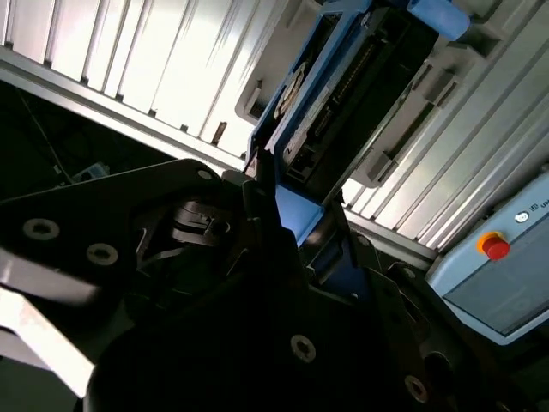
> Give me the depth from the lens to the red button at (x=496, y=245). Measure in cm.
43.4 centimeters
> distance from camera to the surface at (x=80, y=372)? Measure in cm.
6.0 centimeters
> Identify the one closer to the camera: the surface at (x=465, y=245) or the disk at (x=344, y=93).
The disk at (x=344, y=93)
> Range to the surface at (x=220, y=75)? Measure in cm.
38.0 centimeters
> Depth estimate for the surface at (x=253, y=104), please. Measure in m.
0.384 meters
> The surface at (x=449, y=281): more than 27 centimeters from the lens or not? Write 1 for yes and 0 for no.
1
